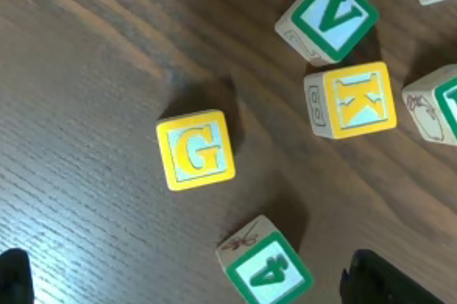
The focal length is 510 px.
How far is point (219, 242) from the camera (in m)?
0.25
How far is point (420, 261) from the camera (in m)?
0.26
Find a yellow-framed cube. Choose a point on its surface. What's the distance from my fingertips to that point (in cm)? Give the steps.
Where the fingertips would meet: pixel (179, 279), depth ≈ 9.5 cm
Yellow-framed cube: pixel (192, 136), depth ≈ 21.9 cm
Forward = object depth - fingertip depth = 21.9 - 9.5 = 12.4 cm
Right of the fingertips ≈ 0.4 cm
Down from the fingertips ≈ -1.8 cm
Straight-line distance = √(forward² + right² + down²) = √(12.4² + 0.4² + (-1.8)²) = 12.5 cm
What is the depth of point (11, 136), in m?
0.24
